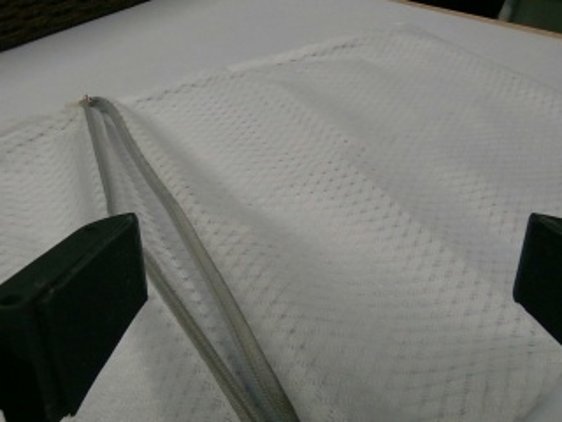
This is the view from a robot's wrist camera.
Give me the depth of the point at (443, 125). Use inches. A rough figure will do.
approx. 10in
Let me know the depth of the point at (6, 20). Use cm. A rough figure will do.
approx. 33cm
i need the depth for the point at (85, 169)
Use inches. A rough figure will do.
approx. 9in
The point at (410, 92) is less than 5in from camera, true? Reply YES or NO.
NO
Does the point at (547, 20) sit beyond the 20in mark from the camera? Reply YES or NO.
YES
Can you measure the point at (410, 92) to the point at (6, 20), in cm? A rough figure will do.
approx. 34cm
